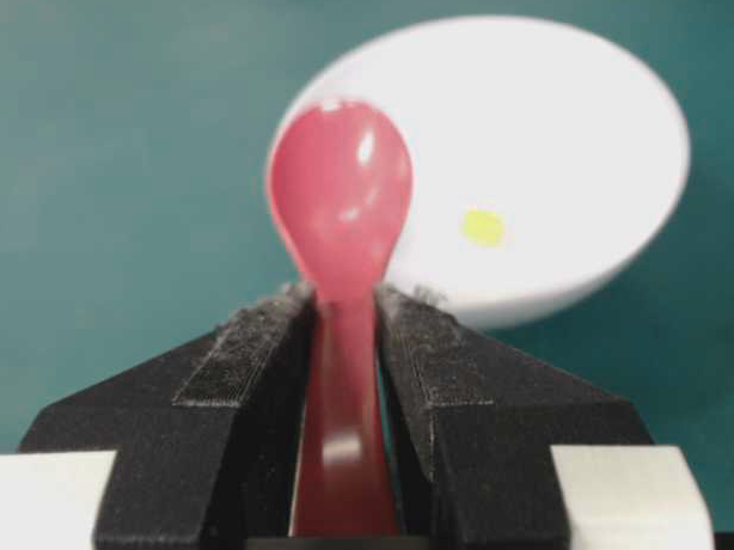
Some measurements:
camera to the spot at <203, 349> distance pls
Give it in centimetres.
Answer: 11.4
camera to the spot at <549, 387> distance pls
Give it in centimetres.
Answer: 9.6
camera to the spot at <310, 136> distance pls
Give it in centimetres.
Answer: 20.7
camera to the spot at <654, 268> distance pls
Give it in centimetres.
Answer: 32.5
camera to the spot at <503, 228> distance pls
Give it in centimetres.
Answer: 33.3
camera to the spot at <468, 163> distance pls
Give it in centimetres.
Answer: 34.7
